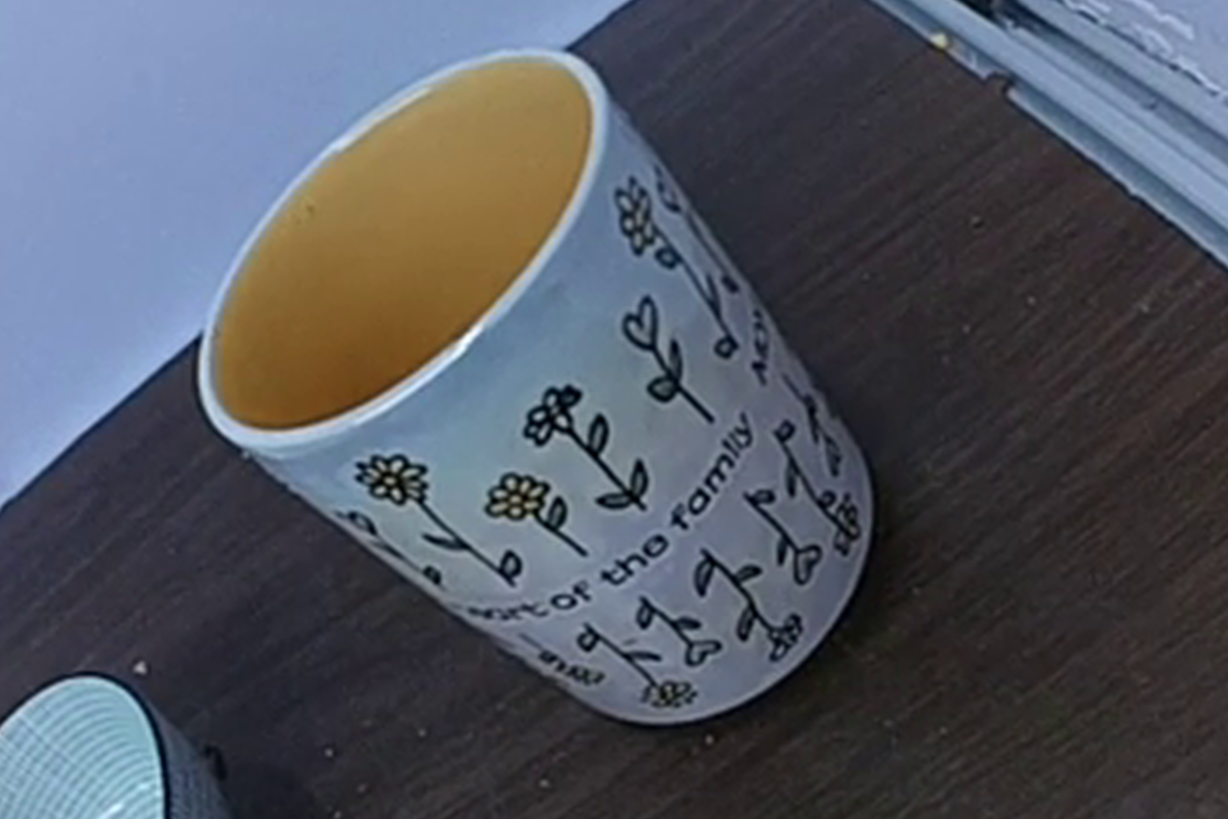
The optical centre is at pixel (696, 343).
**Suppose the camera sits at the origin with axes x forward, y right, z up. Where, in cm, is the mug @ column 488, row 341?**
(16.6, -3.0, 0.0)

